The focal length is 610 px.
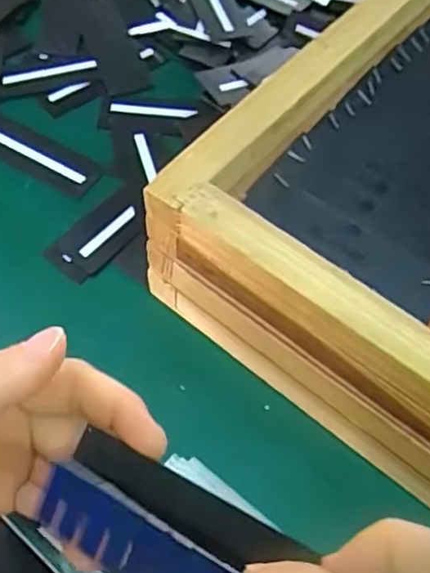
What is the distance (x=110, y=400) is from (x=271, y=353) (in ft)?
0.34

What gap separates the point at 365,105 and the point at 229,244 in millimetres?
115

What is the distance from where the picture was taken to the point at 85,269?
0.33 m

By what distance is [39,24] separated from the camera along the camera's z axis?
1.482 feet

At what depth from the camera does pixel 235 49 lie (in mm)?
428

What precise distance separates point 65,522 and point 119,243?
18.7 cm

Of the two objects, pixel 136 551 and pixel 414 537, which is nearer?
pixel 414 537

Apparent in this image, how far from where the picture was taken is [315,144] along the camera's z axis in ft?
0.96

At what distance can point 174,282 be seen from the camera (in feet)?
0.99

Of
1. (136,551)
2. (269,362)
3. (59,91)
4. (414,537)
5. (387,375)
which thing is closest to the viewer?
(414,537)

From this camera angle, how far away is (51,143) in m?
0.39

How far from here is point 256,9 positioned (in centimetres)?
46.4

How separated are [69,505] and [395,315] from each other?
13.3cm

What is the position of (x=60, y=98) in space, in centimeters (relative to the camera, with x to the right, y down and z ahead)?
(-10.2, -12.1, 41.1)

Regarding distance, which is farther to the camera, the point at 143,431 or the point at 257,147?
the point at 257,147

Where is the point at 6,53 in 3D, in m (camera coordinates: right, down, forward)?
(-0.144, -0.157, 0.432)

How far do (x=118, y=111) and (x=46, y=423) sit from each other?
0.834ft

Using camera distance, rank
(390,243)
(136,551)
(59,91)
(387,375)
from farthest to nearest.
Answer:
(59,91)
(390,243)
(387,375)
(136,551)

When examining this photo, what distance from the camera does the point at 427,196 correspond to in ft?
0.90

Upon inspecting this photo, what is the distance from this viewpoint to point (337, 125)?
297 millimetres

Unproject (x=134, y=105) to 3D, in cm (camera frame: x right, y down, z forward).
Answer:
(-5.3, -11.5, 40.9)

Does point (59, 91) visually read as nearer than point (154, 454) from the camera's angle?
No

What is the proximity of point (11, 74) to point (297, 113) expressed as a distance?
21.8 cm
